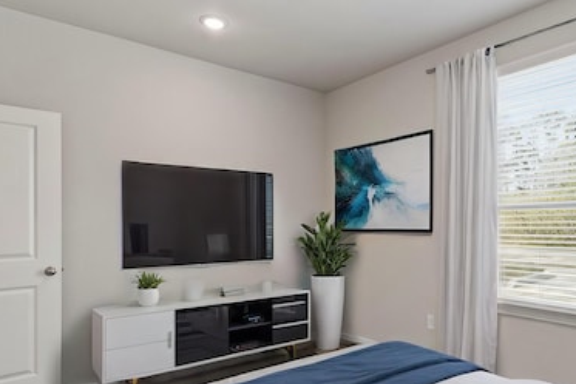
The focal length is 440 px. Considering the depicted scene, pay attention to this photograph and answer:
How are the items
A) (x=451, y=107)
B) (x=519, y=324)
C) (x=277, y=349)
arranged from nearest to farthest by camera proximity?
(x=519, y=324) → (x=451, y=107) → (x=277, y=349)

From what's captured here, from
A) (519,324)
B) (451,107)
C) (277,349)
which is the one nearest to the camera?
(519,324)

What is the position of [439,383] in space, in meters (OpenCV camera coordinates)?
(0.59, 0.74, 1.57)

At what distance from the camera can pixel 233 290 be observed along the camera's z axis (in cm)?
385

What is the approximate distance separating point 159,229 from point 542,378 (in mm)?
3021

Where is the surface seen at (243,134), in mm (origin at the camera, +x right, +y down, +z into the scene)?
(-373, -506, 4195)

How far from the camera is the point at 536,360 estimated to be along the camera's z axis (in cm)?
260

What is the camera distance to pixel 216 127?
406 cm

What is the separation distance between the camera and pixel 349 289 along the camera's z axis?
426cm

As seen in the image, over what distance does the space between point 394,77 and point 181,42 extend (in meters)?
1.77

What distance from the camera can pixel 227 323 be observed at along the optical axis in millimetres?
3511

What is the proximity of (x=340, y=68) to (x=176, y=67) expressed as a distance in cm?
138

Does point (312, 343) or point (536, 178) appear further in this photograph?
point (312, 343)

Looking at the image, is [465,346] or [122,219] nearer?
[465,346]

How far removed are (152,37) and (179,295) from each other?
201cm

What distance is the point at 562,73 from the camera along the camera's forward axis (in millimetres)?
2662

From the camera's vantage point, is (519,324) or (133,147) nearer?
(519,324)

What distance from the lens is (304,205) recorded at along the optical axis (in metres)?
4.50

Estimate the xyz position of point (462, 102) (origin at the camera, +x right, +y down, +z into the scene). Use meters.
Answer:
(1.31, -0.67, 3.17)

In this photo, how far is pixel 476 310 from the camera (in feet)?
9.42

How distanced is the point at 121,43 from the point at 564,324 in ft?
12.3

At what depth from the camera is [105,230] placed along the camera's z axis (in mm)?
3529

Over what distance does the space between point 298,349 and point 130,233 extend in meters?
1.86
